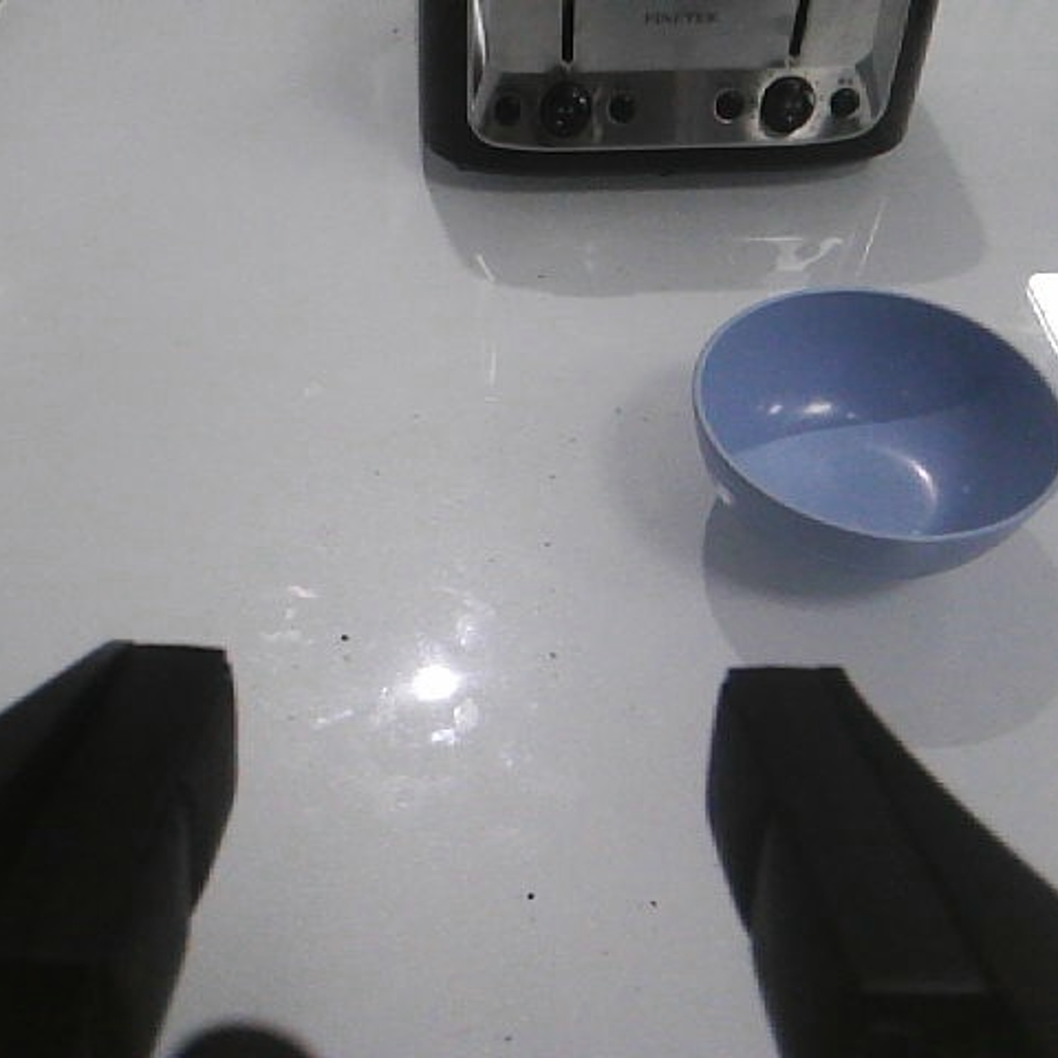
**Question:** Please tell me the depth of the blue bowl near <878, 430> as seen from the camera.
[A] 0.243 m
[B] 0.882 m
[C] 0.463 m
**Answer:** [C] 0.463 m

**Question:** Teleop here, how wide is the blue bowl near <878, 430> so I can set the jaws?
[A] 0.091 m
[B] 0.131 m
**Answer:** [B] 0.131 m

